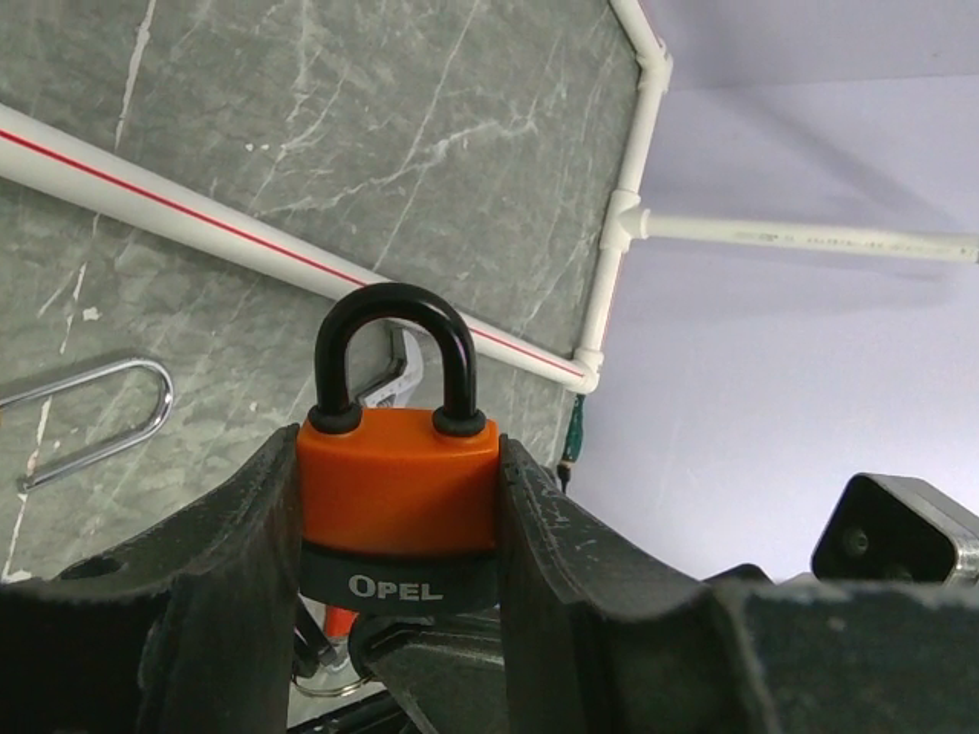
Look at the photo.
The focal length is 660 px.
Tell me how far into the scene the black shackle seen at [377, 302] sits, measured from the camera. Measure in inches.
4.8 inches
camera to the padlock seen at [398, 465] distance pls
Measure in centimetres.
12.7 centimetres
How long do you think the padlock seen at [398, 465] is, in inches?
2.6 inches
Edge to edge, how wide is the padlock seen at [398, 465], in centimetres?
4.0 centimetres
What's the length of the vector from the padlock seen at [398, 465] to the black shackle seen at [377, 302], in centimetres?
3.2 centimetres
